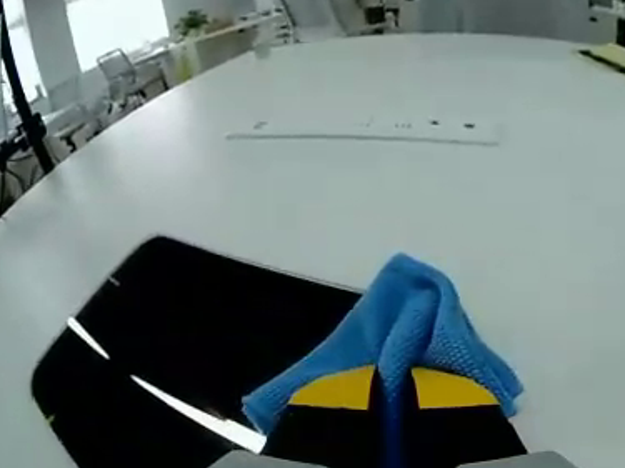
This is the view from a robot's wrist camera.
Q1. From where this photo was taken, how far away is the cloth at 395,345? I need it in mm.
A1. Maybe 113 mm.

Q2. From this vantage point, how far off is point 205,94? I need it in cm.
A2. The camera is 62.8 cm from point 205,94.

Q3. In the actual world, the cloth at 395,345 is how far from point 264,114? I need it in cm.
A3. It comes to 38.3 cm.

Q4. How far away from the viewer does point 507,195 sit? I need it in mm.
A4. Looks like 205 mm.

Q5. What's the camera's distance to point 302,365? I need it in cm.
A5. Depth: 12.9 cm.

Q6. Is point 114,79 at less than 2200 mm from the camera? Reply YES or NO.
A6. NO

